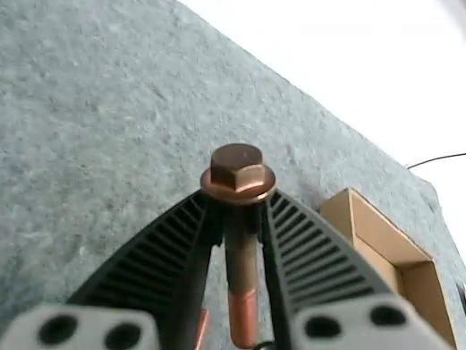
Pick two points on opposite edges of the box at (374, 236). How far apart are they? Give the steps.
True size ~ 15.9 cm
Edge pixels: (334, 196), (445, 307)
Size in the image = sqrt((445 - 334)**2 + (307 - 196)**2) = 157 px
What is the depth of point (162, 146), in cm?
30.0
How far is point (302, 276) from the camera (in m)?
0.086
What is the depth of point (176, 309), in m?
0.082
